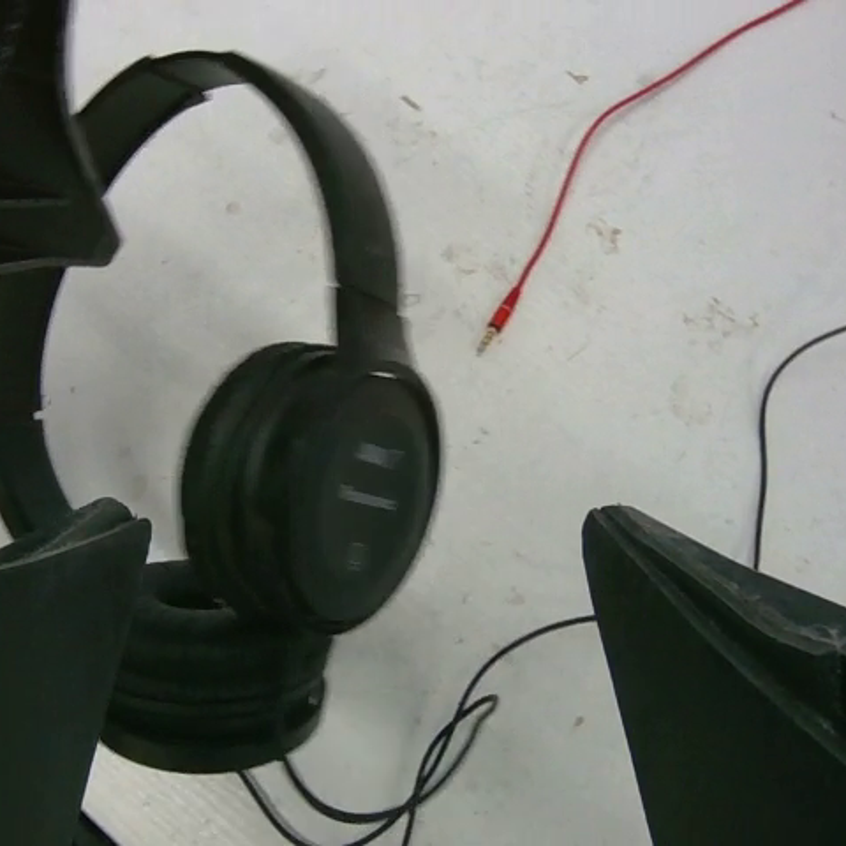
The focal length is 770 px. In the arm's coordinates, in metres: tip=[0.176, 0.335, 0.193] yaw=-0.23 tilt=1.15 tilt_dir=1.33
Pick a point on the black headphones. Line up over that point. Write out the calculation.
Black headphones: pixel (312, 450)
Where the gripper would land: (358, 531)
Error right in the picture ~ -0.010 m
Error up in the picture ~ 0.015 m
Picture right, in the arm's axes = (cos(yaw), sin(yaw)) = (cos(-0.23), sin(-0.23)) = (0.974, -0.228)
Picture up, in the arm's axes = (-sin(yaw), cos(yaw)) = (0.228, 0.974)
Move = error right * picture right + error up * picture up = -0.010 * (0.974, -0.228) + 0.015 * (0.228, 0.974) = (-0.006, 0.017) m
New position = tip + move = (0.176, 0.335) + (-0.006, 0.017) = (0.170, 0.352) m
Distance to move = sqrt((-0.006)**2 + 0.017**2) = 0.018 m
Already lined up (within 0.02 m)? 0.018 < 0.02, so yes
